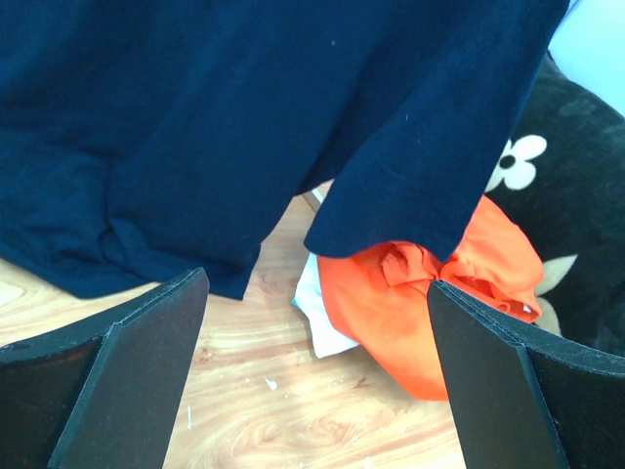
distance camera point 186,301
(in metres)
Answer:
0.128 m
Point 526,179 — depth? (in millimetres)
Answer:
599 mm
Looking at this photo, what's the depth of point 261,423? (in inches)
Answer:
15.7 in
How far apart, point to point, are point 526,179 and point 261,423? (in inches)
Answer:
20.7 in
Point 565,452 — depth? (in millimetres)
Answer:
69 mm
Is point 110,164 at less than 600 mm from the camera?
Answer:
yes
